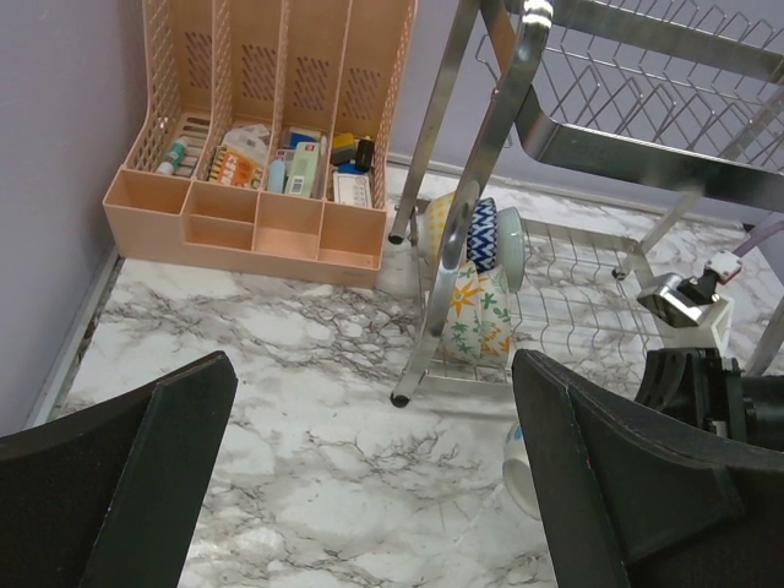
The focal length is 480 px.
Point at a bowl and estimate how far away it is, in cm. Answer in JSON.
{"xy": [510, 223], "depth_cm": 59.4}
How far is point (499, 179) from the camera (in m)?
0.896
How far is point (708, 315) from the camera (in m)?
0.353
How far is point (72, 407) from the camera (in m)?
0.480
